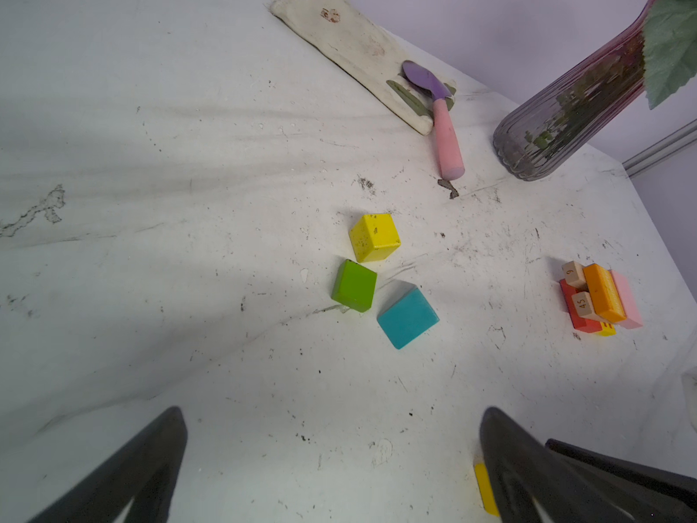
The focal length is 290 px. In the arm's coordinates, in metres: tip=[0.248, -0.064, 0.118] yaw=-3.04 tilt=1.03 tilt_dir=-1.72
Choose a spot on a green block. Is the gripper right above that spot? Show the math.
Green block: pixel (353, 291)
Going straight down, the gripper lands at: (265, 431)
Gap right in the picture ≈ 0.054 m
Gap up in the picture ≈ 0.089 m
Picture right, in the arm's axes = (cos(yaw), sin(yaw)) = (cos(-3.04), sin(-3.04)) = (-0.995, -0.101)
Picture up, in the arm's axes = (-sin(yaw), cos(yaw)) = (0.101, -0.995)
Move = gap right × picture right + gap up × picture up = 0.054 × (-0.995, -0.101) + 0.089 × (0.101, -0.995) = (-0.045, -0.094) m
New position = tip + move = (0.248, -0.064) + (-0.045, -0.094) = (0.203, -0.158) m
Length of the move = √((-0.045)² + (-0.094)²) = 0.104 m
Lined up (within 0.02 m)? 0.104 ≥ 0.02, so no
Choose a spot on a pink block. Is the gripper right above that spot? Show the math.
Pink block: pixel (632, 322)
Going straight down, the gripper lands at: (265, 431)
Gap right in the picture ≈ 0.393 m
Gap up in the picture ≈ 0.099 m
Picture right, in the arm's axes = (cos(yaw), sin(yaw)) = (cos(-3.04), sin(-3.04)) = (-0.995, -0.101)
Picture up, in the arm's axes = (-sin(yaw), cos(yaw)) = (0.101, -0.995)
Move = gap right × picture right + gap up × picture up = 0.393 × (-0.995, -0.101) + 0.099 × (0.101, -0.995) = (-0.381, -0.138) m
New position = tip + move = (0.248, -0.064) + (-0.381, -0.138) = (-0.133, -0.202) m
Length of the move = √((-0.381)² + (-0.138)²) = 0.405 m
Lined up (within 0.02 m)? 0.405 ≥ 0.02, so no
